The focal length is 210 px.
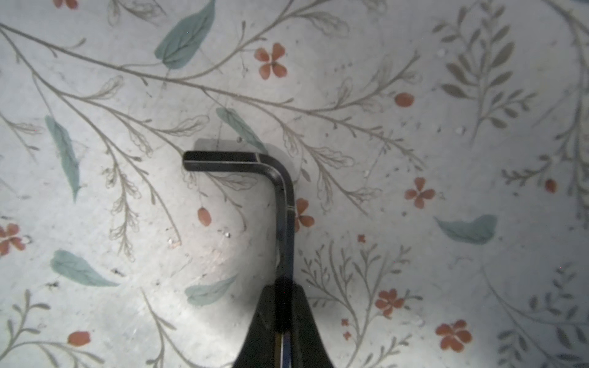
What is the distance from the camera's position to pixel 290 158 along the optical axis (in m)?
0.09

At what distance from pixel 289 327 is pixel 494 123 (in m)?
0.12

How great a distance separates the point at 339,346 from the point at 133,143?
0.13 metres

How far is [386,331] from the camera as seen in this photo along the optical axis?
99mm

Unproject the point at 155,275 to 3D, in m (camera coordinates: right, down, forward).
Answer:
(-0.060, 0.042, 0.096)

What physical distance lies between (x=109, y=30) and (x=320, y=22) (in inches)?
3.43

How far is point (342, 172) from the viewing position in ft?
0.30

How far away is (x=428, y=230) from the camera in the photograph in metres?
0.09

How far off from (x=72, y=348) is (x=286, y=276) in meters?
0.11

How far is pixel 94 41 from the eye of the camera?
8.5cm

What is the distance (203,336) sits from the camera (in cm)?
9.9

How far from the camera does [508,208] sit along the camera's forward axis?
92mm

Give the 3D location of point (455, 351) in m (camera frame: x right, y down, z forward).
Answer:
(0.083, 0.078, 0.100)

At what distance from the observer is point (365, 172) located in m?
0.09

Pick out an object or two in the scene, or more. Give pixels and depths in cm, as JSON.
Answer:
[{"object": "black hex key", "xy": [284, 197], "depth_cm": 8.9}]
